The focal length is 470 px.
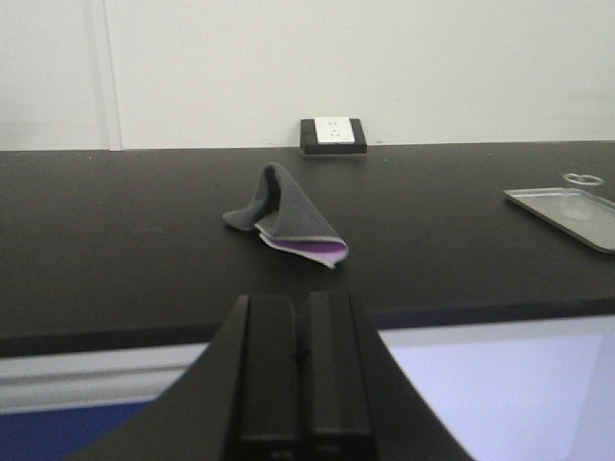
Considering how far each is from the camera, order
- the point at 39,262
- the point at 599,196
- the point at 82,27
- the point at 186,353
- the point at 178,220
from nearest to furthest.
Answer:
the point at 186,353 < the point at 39,262 < the point at 178,220 < the point at 599,196 < the point at 82,27

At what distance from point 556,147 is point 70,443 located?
119.4 centimetres

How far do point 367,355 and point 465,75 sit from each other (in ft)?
3.939

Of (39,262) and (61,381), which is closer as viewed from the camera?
(61,381)

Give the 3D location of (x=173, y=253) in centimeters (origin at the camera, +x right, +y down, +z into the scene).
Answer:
(-15.4, 5.4, 58.9)

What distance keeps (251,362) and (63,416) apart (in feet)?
1.580

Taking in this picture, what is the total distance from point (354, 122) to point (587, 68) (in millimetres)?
616

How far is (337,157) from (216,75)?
0.339 meters

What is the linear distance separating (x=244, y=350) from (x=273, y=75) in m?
1.070

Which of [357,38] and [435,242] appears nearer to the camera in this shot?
[435,242]

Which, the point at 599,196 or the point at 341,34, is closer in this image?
the point at 599,196

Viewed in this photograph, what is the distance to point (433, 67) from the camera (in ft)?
3.773

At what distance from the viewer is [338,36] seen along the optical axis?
1099mm

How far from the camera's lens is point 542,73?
3.906 feet

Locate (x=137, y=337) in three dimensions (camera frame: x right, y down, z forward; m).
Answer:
(-0.149, 0.119, 0.443)

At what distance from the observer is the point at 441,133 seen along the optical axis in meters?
1.206

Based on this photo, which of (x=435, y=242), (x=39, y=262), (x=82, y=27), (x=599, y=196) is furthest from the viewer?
(x=82, y=27)

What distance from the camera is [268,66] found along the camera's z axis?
3.608 feet

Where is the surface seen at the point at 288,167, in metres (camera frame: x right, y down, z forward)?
(-0.018, -0.087, 0.970)

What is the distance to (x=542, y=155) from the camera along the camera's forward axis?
1108 millimetres

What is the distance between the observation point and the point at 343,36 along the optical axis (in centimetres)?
110.0

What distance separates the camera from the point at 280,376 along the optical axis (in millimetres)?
89

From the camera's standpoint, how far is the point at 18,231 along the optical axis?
2.093 feet
